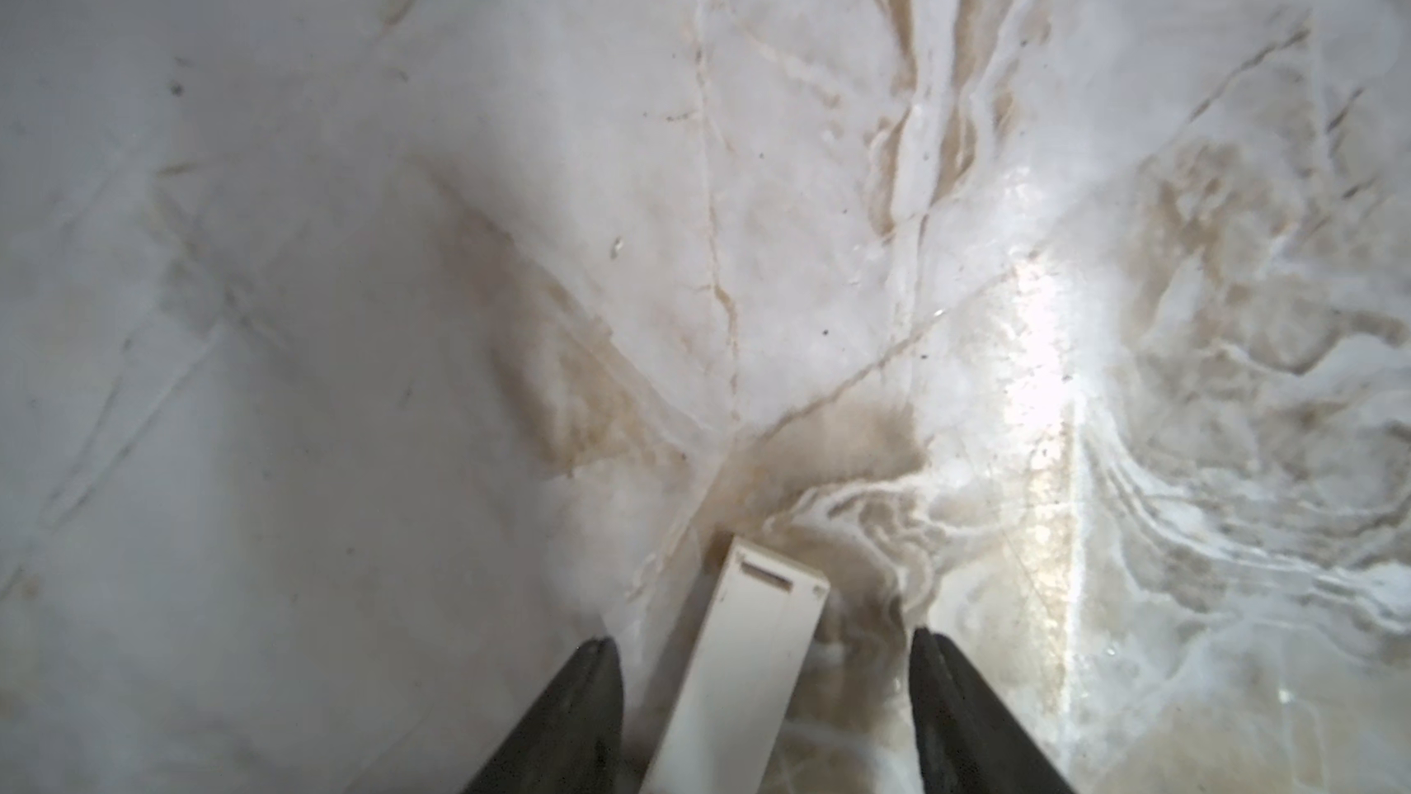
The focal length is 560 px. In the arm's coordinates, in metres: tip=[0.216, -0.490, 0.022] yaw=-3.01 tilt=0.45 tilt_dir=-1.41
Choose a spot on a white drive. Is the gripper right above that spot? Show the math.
White drive: pixel (738, 682)
Where the gripper would land: (771, 639)
Gap right in the image: about -0.006 m
Gap up in the image: about -0.008 m
Image right, in the arm's axes = (cos(yaw), sin(yaw)) = (cos(-3.01), sin(-3.01)) = (-0.991, -0.131)
Image up, in the arm's axes = (-sin(yaw), cos(yaw)) = (0.131, -0.991)
Move = gap right * image right + gap up * image up = -0.006 * (-0.991, -0.131) + (-0.008) * (0.131, -0.991) = (0.005, 0.009) m
New position = tip + move = (0.216, -0.490) + (0.005, 0.009) = (0.221, -0.481) m
Length of the move = sqrt(0.005^2 + 0.009^2) = 0.010 m
Lined up (within 0.02 m)? 0.010 < 0.02, so yes
